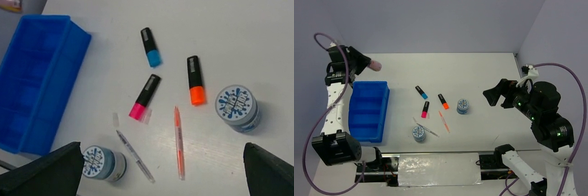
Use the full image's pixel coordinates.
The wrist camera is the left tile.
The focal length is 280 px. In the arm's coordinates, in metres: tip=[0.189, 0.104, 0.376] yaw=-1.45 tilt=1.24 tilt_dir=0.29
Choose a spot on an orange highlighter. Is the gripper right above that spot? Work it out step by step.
Orange highlighter: at (195, 79)
Going straight down, the gripper lands at: (267, 189)
Gap right in the picture ~ -0.113 m
Gap up in the picture ~ 0.210 m
Picture right, in the arm's axes = (cos(yaw), sin(yaw)) = (cos(-1.45), sin(-1.45)) = (0.121, -0.993)
Picture up, in the arm's axes = (-sin(yaw), cos(yaw)) = (0.993, 0.121)
Move = gap right * picture right + gap up * picture up = -0.113 * (0.121, -0.993) + 0.210 * (0.993, 0.121) = (0.195, 0.138) m
New position = tip + move = (0.189, 0.104) + (0.195, 0.138) = (0.384, 0.242) m
Length of the move = sqrt(0.195**2 + 0.138**2) = 0.239 m
Lined up (within 0.02 m)? 0.239 >= 0.02, so no
